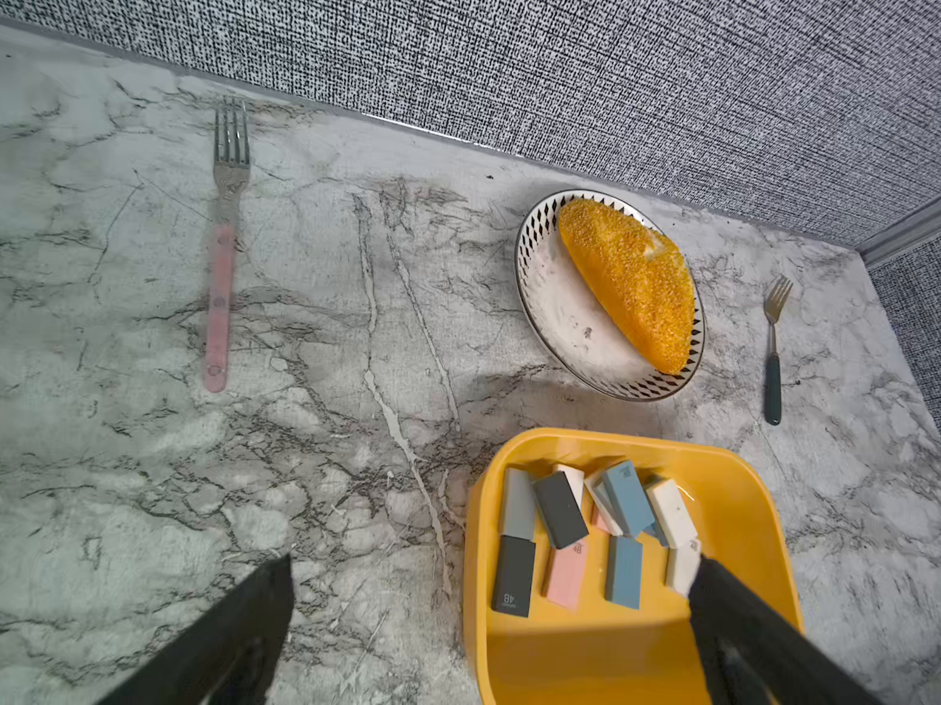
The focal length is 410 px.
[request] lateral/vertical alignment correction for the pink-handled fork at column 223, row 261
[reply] 7.1 inches left; 0.4 inches up
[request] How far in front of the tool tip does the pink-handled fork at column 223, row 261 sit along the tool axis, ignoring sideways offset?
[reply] 8.6 inches
